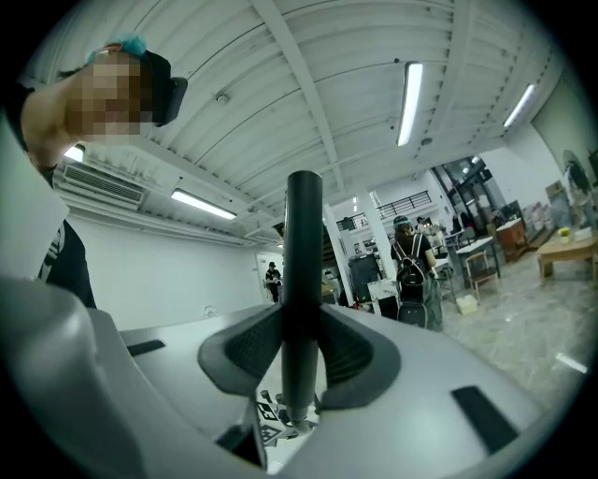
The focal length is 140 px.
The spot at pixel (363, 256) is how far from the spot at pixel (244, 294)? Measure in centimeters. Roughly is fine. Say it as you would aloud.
Three hundred twenty-one centimetres
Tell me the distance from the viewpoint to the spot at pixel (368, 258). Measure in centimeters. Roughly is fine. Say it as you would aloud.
Two hundred sixty centimetres
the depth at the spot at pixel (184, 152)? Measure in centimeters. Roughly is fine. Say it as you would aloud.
One hundred twenty-six centimetres
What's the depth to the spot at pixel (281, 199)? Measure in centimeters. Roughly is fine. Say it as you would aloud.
Two hundred ninety-one centimetres
